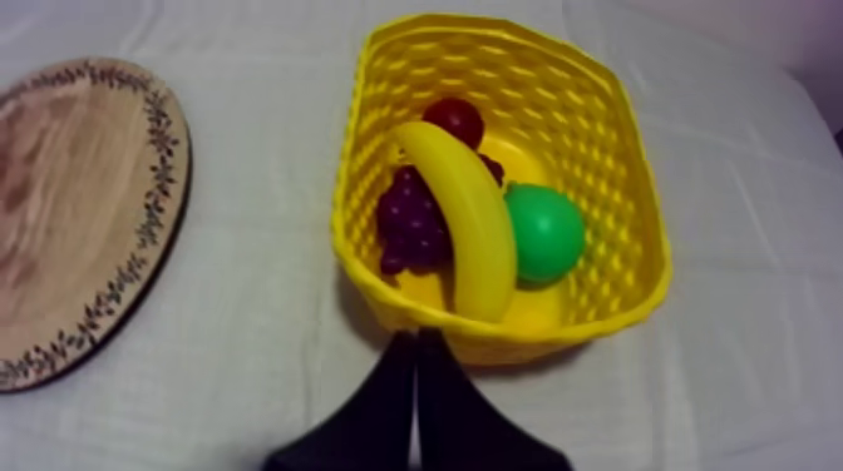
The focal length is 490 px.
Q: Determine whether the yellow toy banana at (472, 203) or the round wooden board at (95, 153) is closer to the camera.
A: The yellow toy banana
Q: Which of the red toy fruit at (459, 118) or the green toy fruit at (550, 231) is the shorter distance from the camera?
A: The green toy fruit
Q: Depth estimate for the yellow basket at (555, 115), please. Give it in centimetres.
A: 35.5cm
